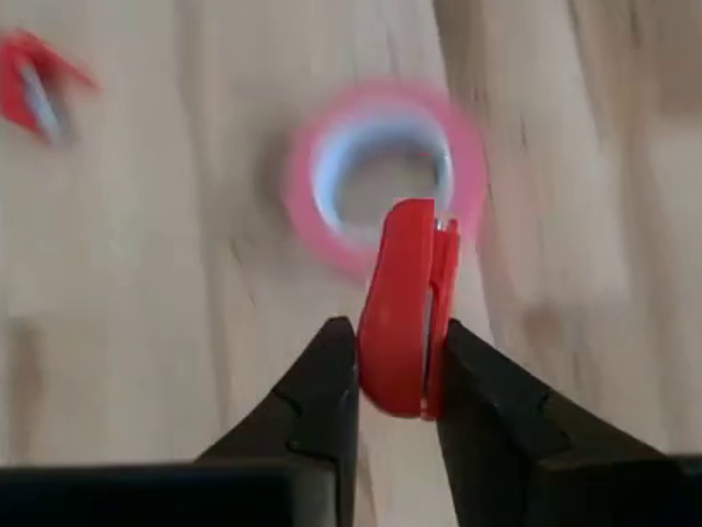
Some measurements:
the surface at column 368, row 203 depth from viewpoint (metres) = 0.196
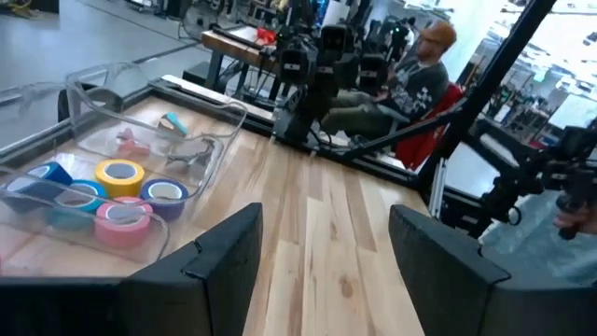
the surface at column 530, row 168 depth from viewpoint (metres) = 0.806
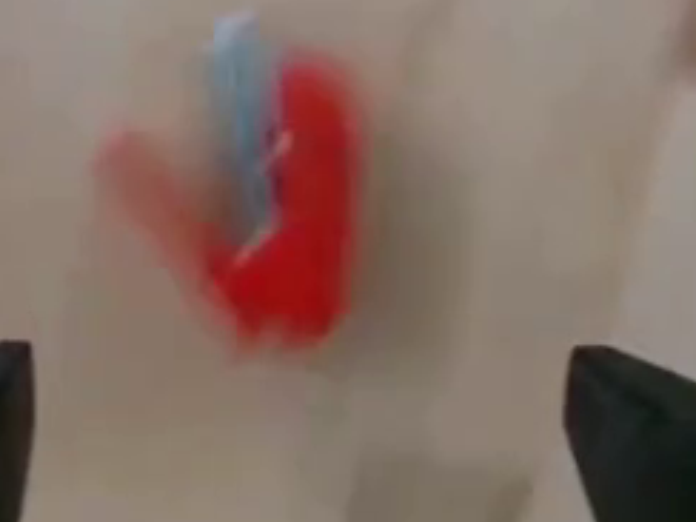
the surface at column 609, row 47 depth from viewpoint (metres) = 0.167
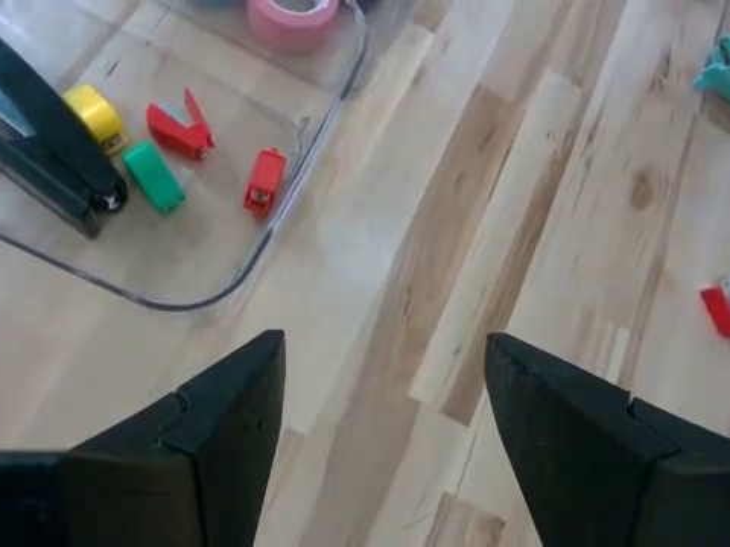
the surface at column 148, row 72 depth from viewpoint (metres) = 0.309
